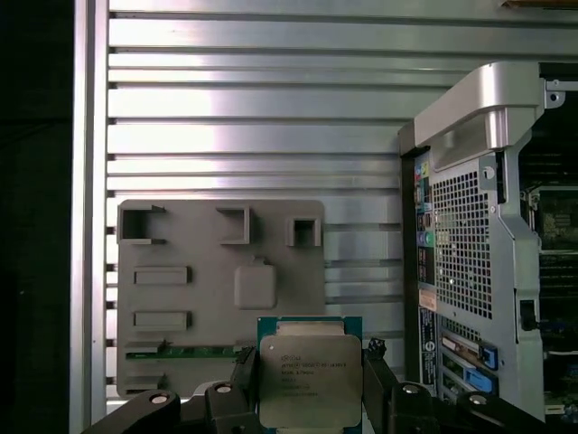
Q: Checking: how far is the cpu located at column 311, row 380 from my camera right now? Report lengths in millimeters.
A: 148 mm.
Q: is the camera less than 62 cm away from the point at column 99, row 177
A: Yes.
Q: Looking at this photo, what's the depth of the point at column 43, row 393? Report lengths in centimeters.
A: 115.5 cm.
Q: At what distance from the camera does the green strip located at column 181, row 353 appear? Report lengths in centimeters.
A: 36.0 cm.
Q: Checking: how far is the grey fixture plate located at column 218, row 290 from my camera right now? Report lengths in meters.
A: 0.379 m.
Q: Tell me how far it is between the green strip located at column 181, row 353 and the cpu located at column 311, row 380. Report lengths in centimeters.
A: 25.1 cm.
